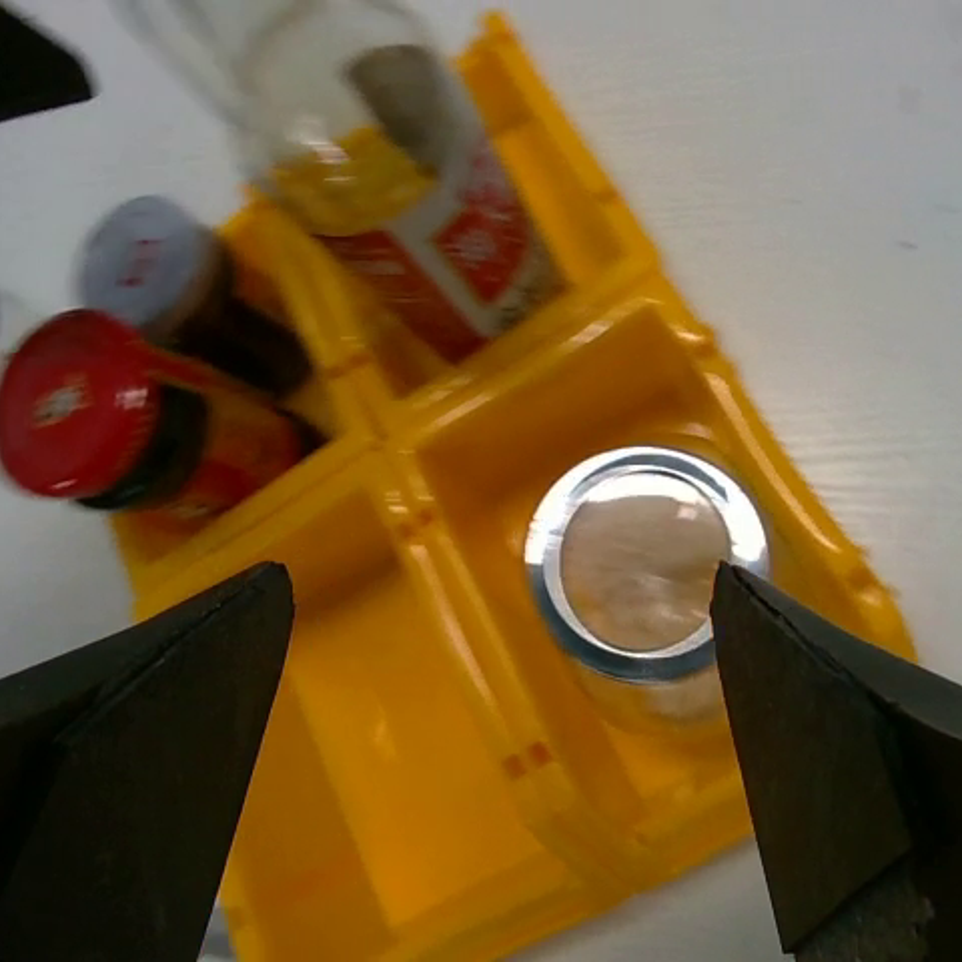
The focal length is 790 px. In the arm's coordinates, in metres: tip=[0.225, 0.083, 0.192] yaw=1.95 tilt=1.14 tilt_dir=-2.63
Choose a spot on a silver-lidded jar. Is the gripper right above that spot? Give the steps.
Silver-lidded jar: at (634, 532)
Spot straight below the gripper: (590, 614)
Gap right in the image ≈ 0.012 m
Gap up in the image ≈ 0.023 m
Image right, in the arm's axes = (cos(yaw), sin(yaw)) = (cos(1.95), sin(1.95)) = (-0.370, 0.929)
Image up, in the arm's axes = (-sin(yaw), cos(yaw)) = (-0.929, -0.370)
Move = gap right × image right + gap up × image up = 0.012 × (-0.370, 0.929) + 0.023 × (-0.929, -0.370) = (-0.026, 0.003) m
Goal = tip + move = (0.225, 0.083) + (-0.026, 0.003) = (0.199, 0.086) m
Distance to move = √((-0.026)² + 0.003²) = 0.026 m
Lined up (within 0.02 m)? 0.026 ≥ 0.02, so no
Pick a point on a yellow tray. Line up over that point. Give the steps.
Yellow tray: at (445, 806)
Spot straight below the gripper: (590, 614)
Gap right in the image ≈ -0.086 m
Gap up in the image ≈ -0.071 m
Image right, in the arm's axes = (cos(yaw), sin(yaw)) = (cos(1.95), sin(1.95)) = (-0.370, 0.929)
Image up, in the arm's axes = (-sin(yaw), cos(yaw)) = (-0.929, -0.370)
Move = gap right × image right + gap up × image up = -0.086 × (-0.370, 0.929) + (-0.071) × (-0.929, -0.370) = (0.098, -0.054) m
Goal = tip + move = (0.225, 0.083) + (0.098, -0.054) = (0.323, 0.029) m
Distance to move = √(0.098² + (-0.054)²) = 0.112 m
Lined up before the move (within 0.02 m)? 0.112 ≥ 0.02, so no
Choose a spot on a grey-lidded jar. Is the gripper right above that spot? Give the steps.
Grey-lidded jar: at (157, 269)
Spot straight below the gripper: (590, 614)
Gap right in the image ≈ -0.176 m
Gap up in the image ≈ 0.139 m
Image right, in the arm's axes = (cos(yaw), sin(yaw)) = (cos(1.95), sin(1.95)) = (-0.370, 0.929)
Image up, in the arm's axes = (-sin(yaw), cos(yaw)) = (-0.929, -0.370)
Move = gap right × image right + gap up × image up = -0.176 × (-0.370, 0.929) + 0.139 × (-0.929, -0.370) = (-0.064, -0.215) m
Goal = tip + move = (0.225, 0.083) + (-0.064, -0.215) = (0.161, -0.132) m
Distance to move = √((-0.064)² + (-0.215)²) = 0.224 m
Lined up (within 0.02 m)? 0.224 ≥ 0.02, so no
